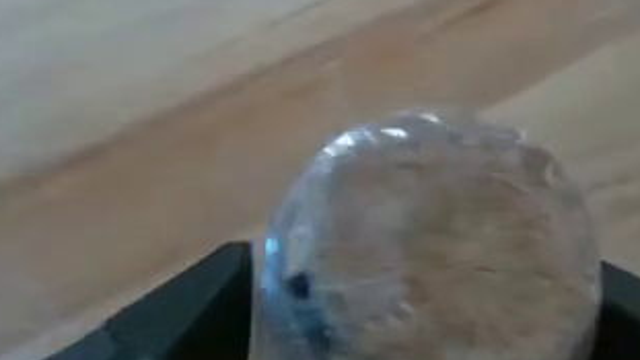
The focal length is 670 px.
(1) Estimate the distance between the camera and pixel [79, 192]. A rough figure will do. Answer in a sentence.
Solution: Looking through the camera, pixel [79, 192] is about 13 cm away.
(2) Which one is deeper in the image, pixel [116, 163] or pixel [589, 15]? Answer in a sentence.
Solution: Between pixel [589, 15] and pixel [116, 163], the object deeper in the scene is pixel [589, 15].
(3) Pick the farther one: pixel [89, 40] or pixel [470, 262]. Answer in a sentence.
Solution: Comparing pixel [470, 262] and pixel [89, 40], the more distant object is pixel [89, 40].
(4) Pixel [589, 15] is how far from pixel [89, 40]? A rough figure will do. Answer in a sentence.
Solution: Measured point to point, pixel [89, 40] and pixel [589, 15] are 11 cm apart.
(5) Pixel [470, 262] is how far from pixel [116, 163]? A rough figure will do. Answer in a sentence.
Solution: The real-world distance between pixel [116, 163] and pixel [470, 262] is approximately 8 cm.
(6) From pixel [468, 241], how far is pixel [79, 192]? A rough figure will do. Answer in a sentence.
Solution: The real-world distance between pixel [468, 241] and pixel [79, 192] is approximately 8 cm.
(7) How far is pixel [336, 289] from where the picture was taken? A rough figure will do. Answer in a sentence.
Solution: The distance from the camera to pixel [336, 289] is 8 cm.
